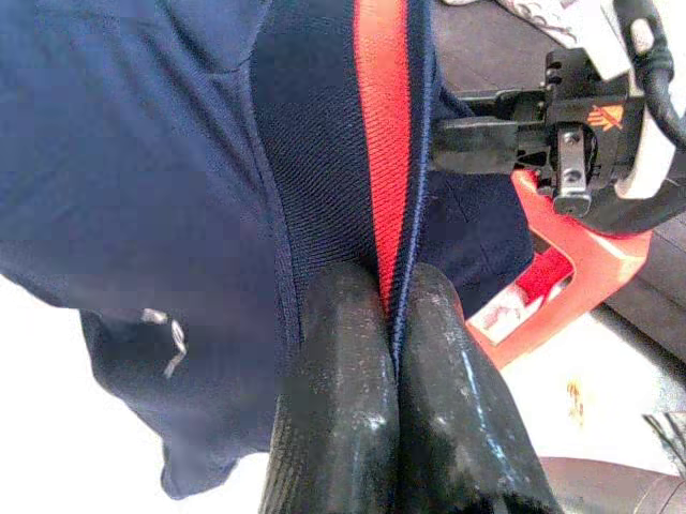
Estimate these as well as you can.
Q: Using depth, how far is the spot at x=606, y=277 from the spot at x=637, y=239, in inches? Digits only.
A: 3.0
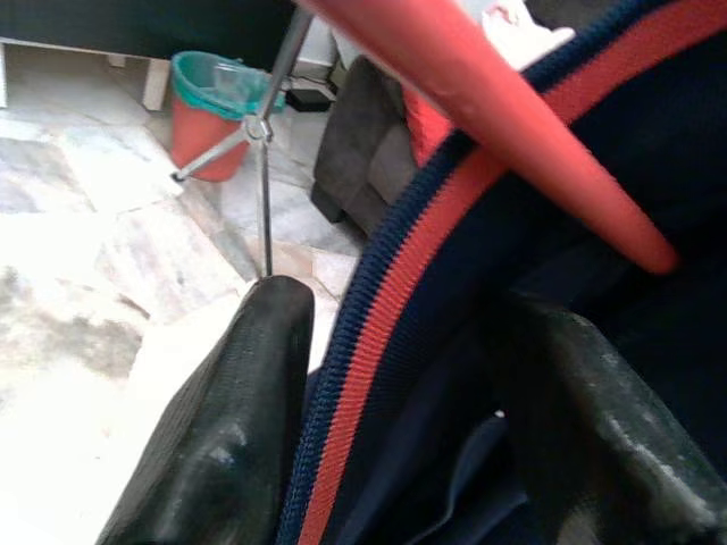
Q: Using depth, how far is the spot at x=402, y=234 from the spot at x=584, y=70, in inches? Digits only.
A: 1.4
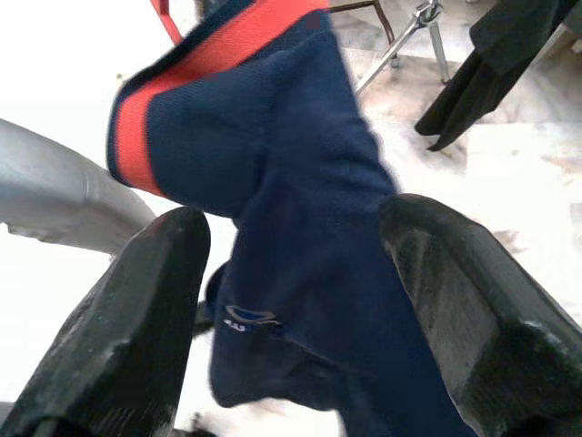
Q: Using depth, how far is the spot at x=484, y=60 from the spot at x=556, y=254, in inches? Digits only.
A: 21.6
